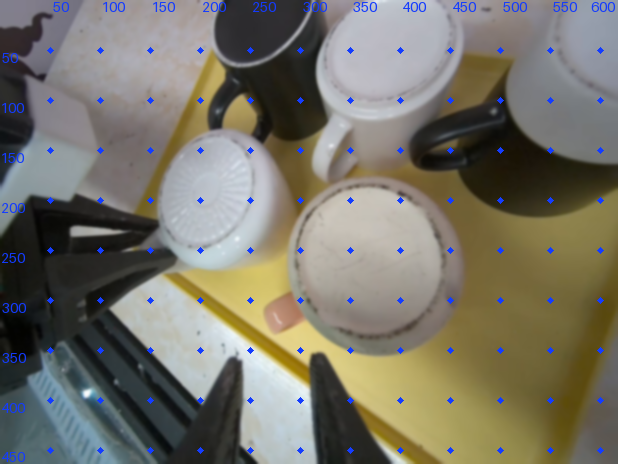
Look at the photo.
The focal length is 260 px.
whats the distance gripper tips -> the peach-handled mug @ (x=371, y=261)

2.5 inches.

